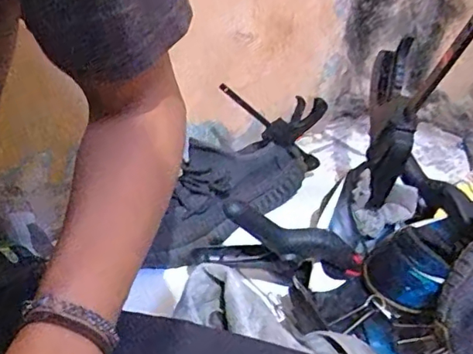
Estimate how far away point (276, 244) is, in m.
0.508
